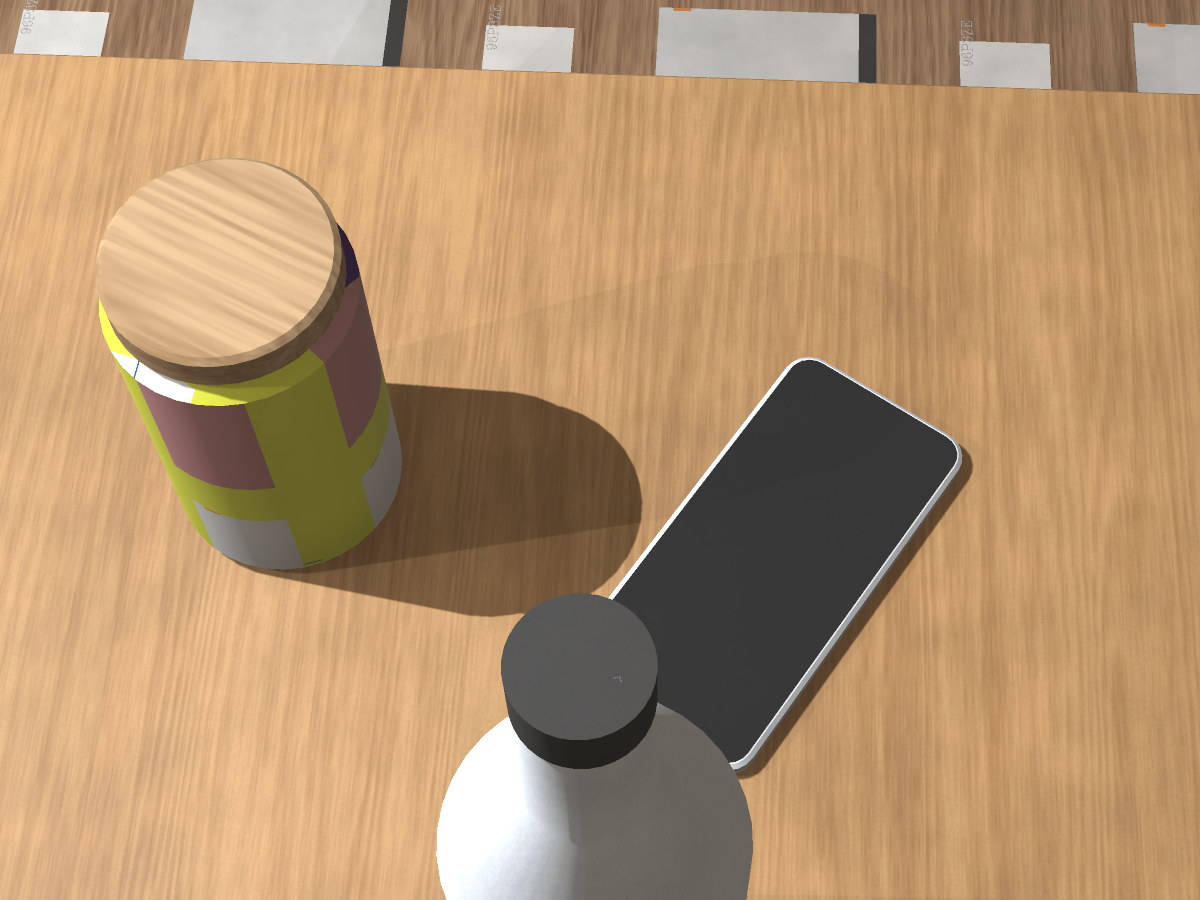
Could you estimate how far the phone @ (782,549) is from the camera (mm)? Answer in a sentence.
Answer: The depth at the phone @ (782,549) is 731 mm.
Determine whether point (74,223) is positioned farther from the camera than point (782,839). (Y/N)
Answer: Y
Please tell me the depth of the jar @ (252,359) as seen from the camera. I need it in mm. Answer in a sentence.
Answer: The distance from the camera to the jar @ (252,359) is 613 mm.
What distance is there between the phone @ (782,549) and point (519,883) (mm)? Answer in a sentence.
Answer: The 3D distance between the phone @ (782,549) and point (519,883) comes to 283 mm.
Is point (217,441) or point (519,883) the nearer one? Answer in a sentence.
Answer: When point (217,441) and point (519,883) are compared by distance to the camera, the closer is point (519,883).
